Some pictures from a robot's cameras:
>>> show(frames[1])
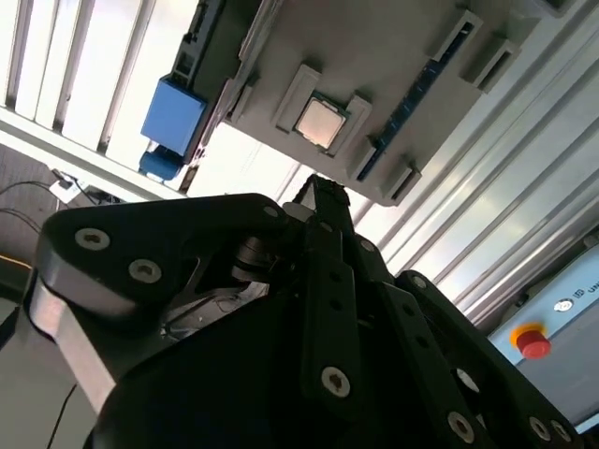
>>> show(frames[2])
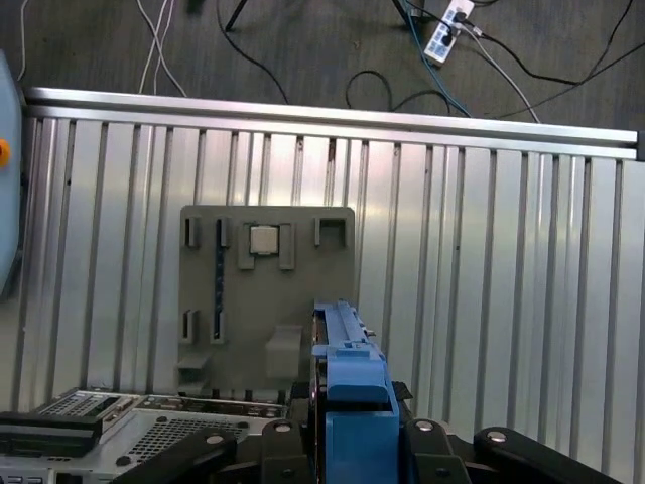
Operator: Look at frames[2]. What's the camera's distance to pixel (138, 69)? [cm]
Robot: Pixel (138, 69) lies at roughly 134.6 cm from the camera.
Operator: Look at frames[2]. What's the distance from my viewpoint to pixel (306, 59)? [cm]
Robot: Pixel (306, 59) sits 134.9 cm from the camera.
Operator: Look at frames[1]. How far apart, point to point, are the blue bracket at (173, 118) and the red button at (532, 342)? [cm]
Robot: Going straight from the blue bracket at (173, 118) to the red button at (532, 342) covers 39.8 cm.
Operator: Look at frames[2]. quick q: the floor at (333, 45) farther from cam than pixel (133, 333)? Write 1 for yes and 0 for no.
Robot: 1
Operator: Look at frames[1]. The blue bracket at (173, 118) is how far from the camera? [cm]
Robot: In camera coordinates, the blue bracket at (173, 118) has a depth of 15.7 cm.
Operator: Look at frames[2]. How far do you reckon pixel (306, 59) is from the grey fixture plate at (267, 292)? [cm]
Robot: The distance separating pixel (306, 59) and the grey fixture plate at (267, 292) is roughly 111.2 cm.
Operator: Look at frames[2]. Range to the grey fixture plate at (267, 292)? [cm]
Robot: From where the picture was taken, the grey fixture plate at (267, 292) is about 47.4 cm away.
